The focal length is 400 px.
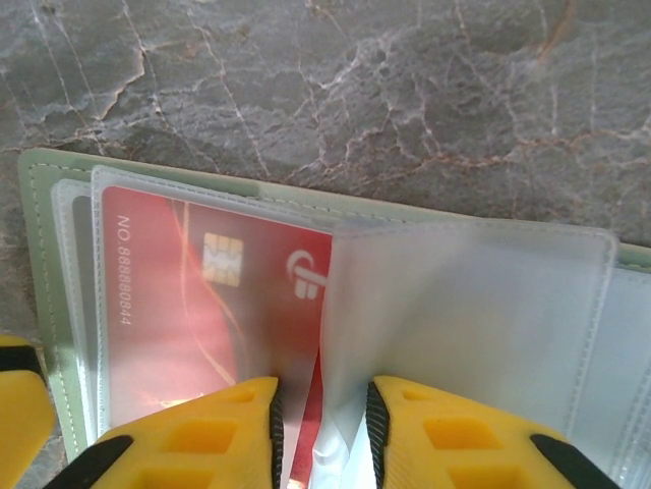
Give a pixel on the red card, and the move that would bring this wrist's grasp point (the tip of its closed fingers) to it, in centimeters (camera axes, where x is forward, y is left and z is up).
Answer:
(193, 295), offset (-0.3, 3.1, 2.3)

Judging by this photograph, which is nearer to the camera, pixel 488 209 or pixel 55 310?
pixel 488 209

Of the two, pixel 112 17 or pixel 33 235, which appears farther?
pixel 33 235

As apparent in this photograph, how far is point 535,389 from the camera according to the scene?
8.2 cm

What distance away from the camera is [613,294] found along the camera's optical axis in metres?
0.074

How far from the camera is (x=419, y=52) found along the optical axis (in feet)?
0.229

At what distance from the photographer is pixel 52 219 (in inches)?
3.91

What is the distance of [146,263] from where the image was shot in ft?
0.299

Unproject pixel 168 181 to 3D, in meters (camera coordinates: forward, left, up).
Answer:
(0.088, 0.036, 0.013)

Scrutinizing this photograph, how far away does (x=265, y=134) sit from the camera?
0.266 ft

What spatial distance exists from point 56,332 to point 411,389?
97 mm

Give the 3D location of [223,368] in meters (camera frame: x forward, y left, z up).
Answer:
(0.095, 0.025, -0.030)

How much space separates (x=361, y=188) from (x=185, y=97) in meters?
0.041

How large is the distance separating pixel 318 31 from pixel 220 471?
0.242 ft

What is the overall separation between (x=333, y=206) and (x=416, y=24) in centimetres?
3.6

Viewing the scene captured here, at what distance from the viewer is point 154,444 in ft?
0.201

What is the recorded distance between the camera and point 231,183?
0.085 metres
